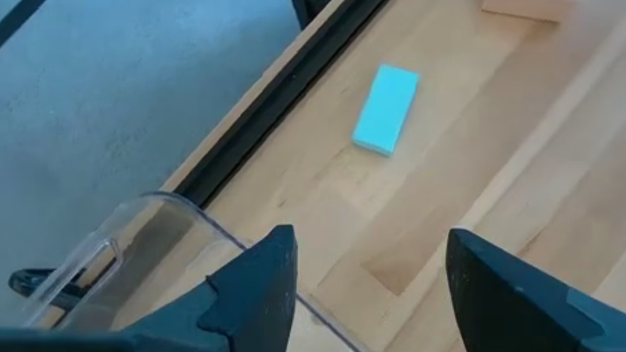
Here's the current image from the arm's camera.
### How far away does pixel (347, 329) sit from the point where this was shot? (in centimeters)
30

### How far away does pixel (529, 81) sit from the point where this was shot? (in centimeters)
32

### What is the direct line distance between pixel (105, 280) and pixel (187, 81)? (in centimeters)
104

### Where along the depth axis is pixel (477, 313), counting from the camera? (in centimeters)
8

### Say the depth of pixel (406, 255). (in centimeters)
30

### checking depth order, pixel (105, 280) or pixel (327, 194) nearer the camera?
pixel (105, 280)

